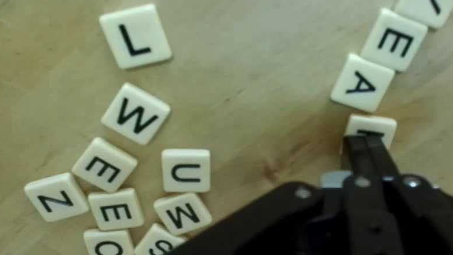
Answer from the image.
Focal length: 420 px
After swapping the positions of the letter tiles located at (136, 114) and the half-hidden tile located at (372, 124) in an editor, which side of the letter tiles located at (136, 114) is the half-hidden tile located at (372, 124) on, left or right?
left
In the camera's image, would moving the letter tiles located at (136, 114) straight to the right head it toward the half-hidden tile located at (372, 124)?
yes
